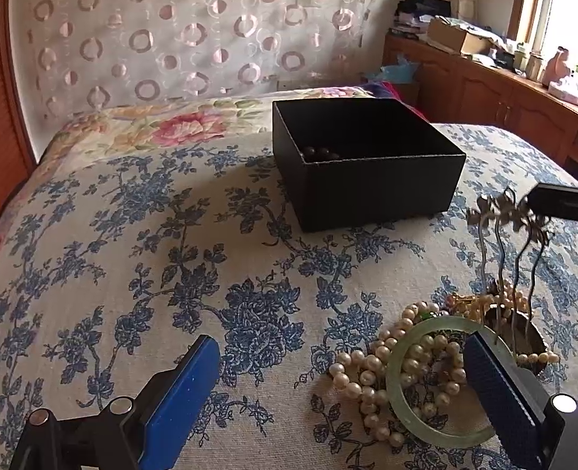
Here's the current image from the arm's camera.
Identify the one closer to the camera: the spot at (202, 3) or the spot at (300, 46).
spot at (202, 3)
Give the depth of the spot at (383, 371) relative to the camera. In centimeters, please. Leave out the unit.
14.5
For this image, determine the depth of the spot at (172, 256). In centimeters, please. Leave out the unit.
22.1
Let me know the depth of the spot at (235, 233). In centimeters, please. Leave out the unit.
23.8
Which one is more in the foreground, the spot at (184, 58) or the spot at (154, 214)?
spot at (154, 214)
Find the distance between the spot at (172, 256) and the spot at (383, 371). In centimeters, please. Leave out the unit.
15.7
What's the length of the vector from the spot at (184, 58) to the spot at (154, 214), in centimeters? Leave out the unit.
189.9
